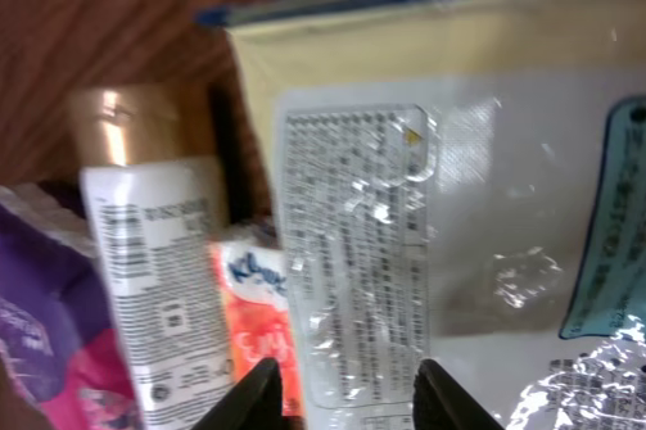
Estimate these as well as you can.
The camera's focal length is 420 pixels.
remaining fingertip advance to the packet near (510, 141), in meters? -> 0.030 meters
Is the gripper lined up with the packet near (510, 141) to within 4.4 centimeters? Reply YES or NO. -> NO
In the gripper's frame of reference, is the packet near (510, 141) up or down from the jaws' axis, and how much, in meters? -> up by 0.048 meters
